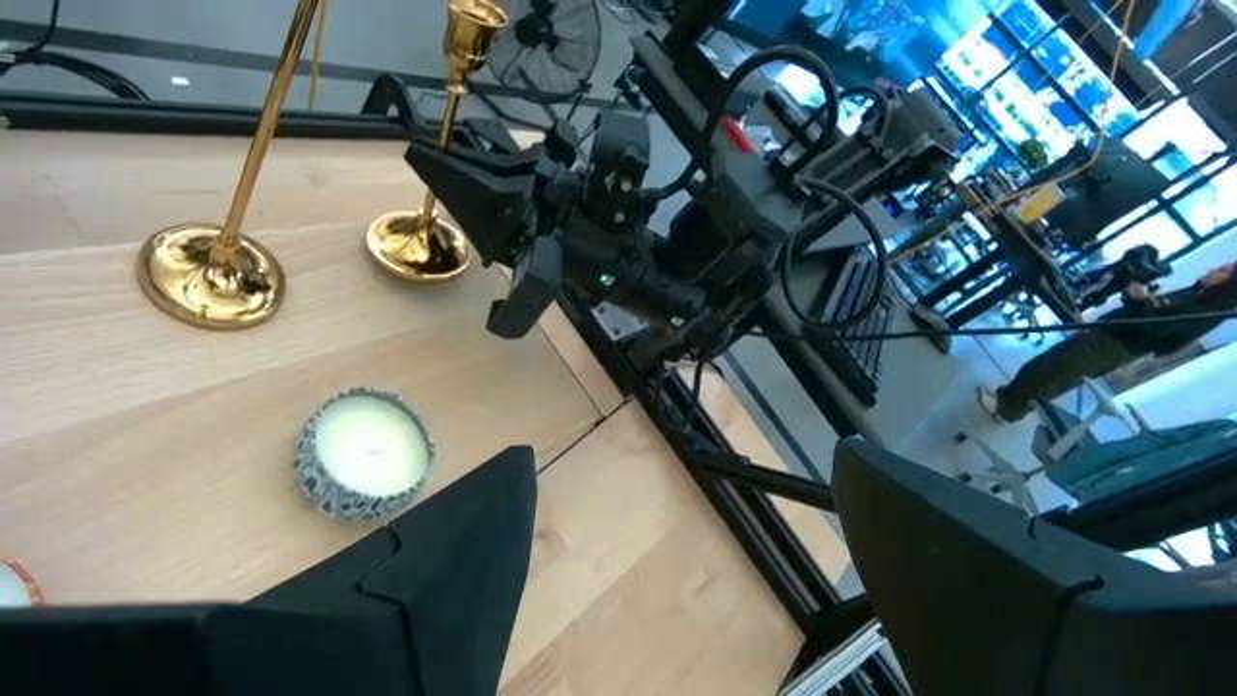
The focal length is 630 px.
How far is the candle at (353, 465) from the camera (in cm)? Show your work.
True span ≈ 6.3 cm
Endpoints: (315, 504), (409, 410)
Span in pixels = √((409 - 315)² + (504 - 410)²) = 133 px
Depth = focal length · true span / span in pixels = 630 · 6.3 / 133 = 29.8 cm
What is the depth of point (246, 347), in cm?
31.9
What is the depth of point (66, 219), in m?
0.439
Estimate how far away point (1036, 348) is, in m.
3.535
